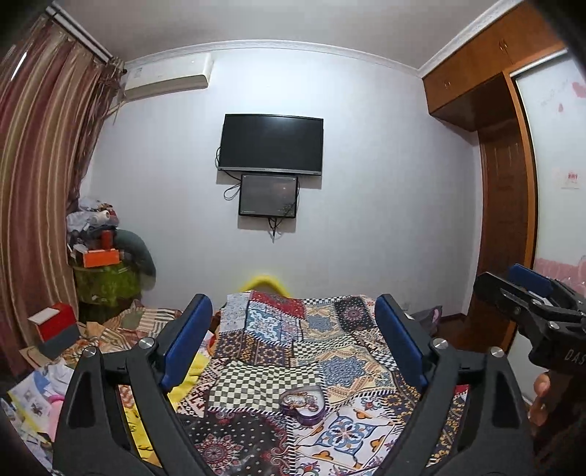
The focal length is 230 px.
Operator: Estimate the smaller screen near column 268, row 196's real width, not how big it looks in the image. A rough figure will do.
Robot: That'd be about 39cm.
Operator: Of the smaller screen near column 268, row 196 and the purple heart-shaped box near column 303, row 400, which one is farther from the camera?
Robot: Looks like the smaller screen.
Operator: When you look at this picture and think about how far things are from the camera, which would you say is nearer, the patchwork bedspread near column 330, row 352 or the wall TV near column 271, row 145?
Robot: The patchwork bedspread is in front.
